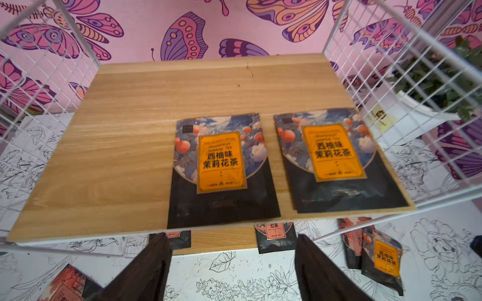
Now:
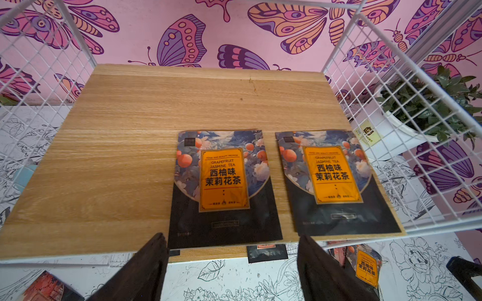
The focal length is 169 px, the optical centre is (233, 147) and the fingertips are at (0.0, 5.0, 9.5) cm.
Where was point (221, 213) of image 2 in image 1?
[218, 194]
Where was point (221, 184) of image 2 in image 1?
[218, 167]
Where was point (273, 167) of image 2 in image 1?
[271, 148]
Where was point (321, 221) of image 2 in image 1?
[322, 198]
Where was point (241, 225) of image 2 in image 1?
[238, 205]
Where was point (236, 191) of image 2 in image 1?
[233, 172]
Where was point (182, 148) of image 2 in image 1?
[181, 135]
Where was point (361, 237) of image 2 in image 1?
[366, 214]
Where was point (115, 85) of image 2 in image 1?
[117, 82]
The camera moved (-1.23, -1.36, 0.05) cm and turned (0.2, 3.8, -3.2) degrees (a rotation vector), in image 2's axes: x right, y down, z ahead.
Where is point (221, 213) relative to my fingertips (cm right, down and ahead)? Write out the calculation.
In image 1: (218, 194)
Lens distortion: small
With the camera's turn undone = (218, 194) rotated by (-0.2, -3.8, 3.2) degrees = (204, 194)
Parallax in y = 194 - 213 = -19 px
Pixels from centre = 194 - 147 = 47 px
Depth = (focal length × move down - pixels from centre × move ahead) / parallax = (169 × (-1.36) - 47 × 0.05) / (-19) = (-229.84 - 2.35) / (-19) = -232.19 / (-19) = 12.2 cm
Right of the camera ≈ -0.9 cm
Down from the camera ≈ 4.5 cm
Offset = (right, down, depth) - fingertips = (-0.9, 4.5, 12.2) - (0.0, 5.0, 9.5) = (-0.9, -0.5, 2.7) cm
Between the fingers? no
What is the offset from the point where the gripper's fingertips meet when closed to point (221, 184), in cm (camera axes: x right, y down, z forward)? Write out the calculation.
In image 1: (218, 167)
Lens distortion: small
With the camera's turn undone = (218, 167) rotated by (-0.2, -3.8, 3.2) degrees = (205, 167)
Parallax in y = 167 - 184 = -17 px
Pixels from centre = 167 - 147 = 20 px
Depth = (focal length × move down - pixels from centre × move ahead) / parallax = (169 × (-1.36) - 20 × 0.05) / (-17) = (-229.84 - 1) / (-17) = -230.84 / (-17) = 13.6 cm
Right of the camera ≈ -1.0 cm
Down from the camera ≈ 2.8 cm
Offset = (right, down, depth) - fingertips = (-1.0, 2.8, 13.6) - (0.0, 5.0, 9.5) = (-1.0, -2.2, 4.1) cm
Between the fingers? no
